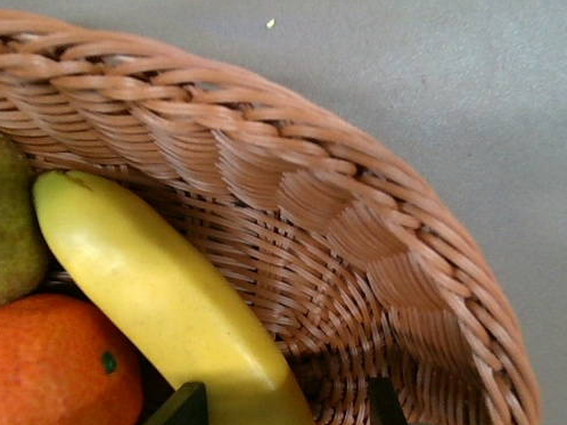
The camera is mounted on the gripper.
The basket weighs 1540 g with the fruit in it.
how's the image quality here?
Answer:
A bit soft and grainy, but usable.
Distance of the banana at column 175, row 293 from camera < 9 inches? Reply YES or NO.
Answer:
YES
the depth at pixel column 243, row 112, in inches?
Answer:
4.6
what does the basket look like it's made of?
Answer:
It looks like woven wicker or a similar wicker-style strand.
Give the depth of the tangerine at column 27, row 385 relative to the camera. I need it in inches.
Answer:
5.4
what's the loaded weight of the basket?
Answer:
The basket weighs 1540 g with the fruit in it.
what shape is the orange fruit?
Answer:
It's roughly round.
